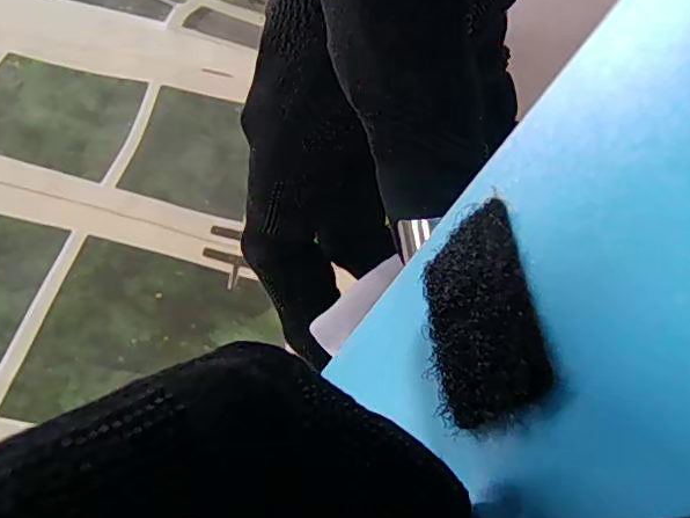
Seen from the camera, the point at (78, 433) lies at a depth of 61 millimeters.
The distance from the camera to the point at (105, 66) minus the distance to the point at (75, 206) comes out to 185 millimeters.
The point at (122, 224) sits 664 millimeters from the camera.
